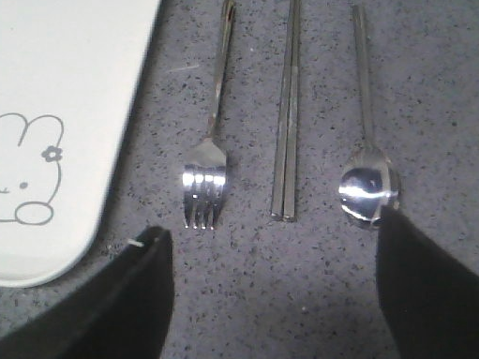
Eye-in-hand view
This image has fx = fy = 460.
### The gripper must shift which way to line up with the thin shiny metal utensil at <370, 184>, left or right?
right

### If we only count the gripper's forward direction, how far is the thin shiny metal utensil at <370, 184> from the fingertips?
5.8 inches

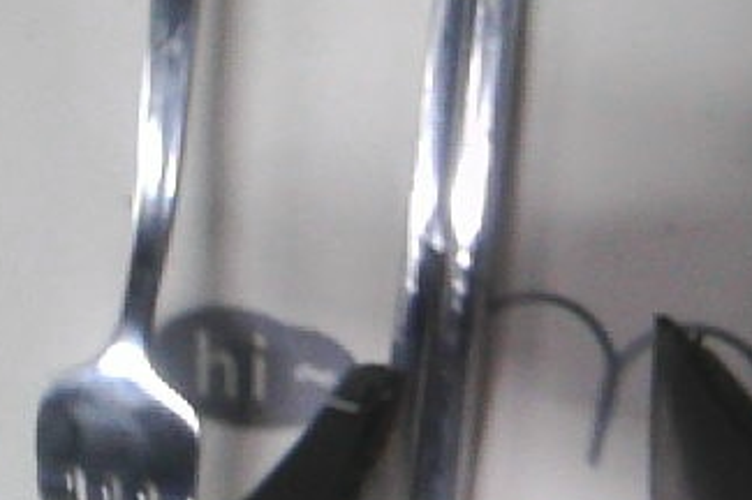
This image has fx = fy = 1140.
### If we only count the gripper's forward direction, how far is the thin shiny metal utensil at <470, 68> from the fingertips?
1.9 inches

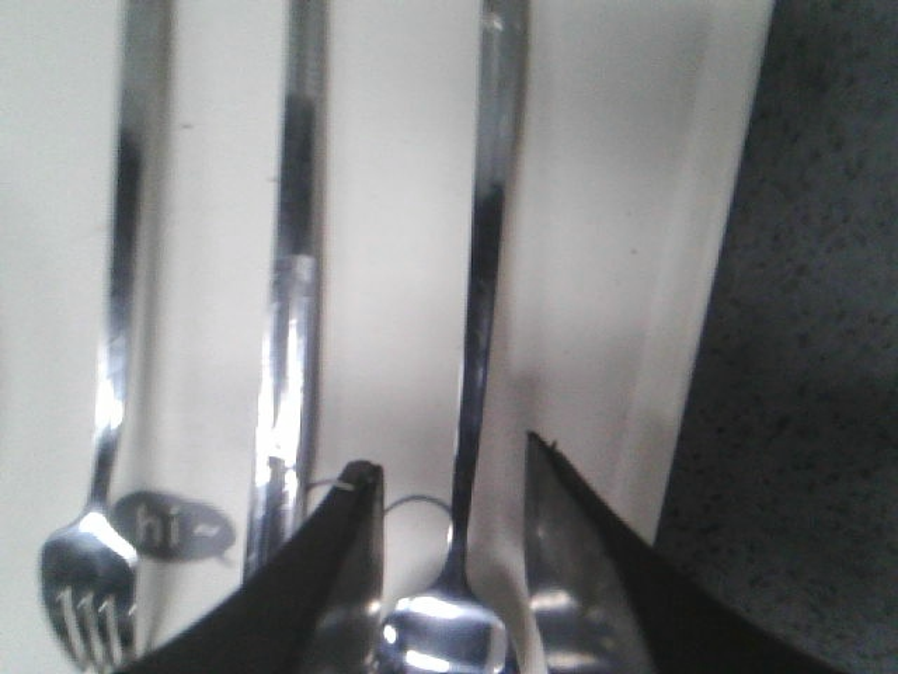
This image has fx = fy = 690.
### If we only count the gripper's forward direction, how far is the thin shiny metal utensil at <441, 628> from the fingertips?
1.3 inches

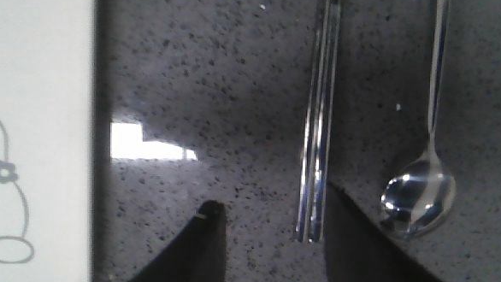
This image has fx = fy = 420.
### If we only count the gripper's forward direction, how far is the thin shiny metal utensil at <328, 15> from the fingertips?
3.8 inches

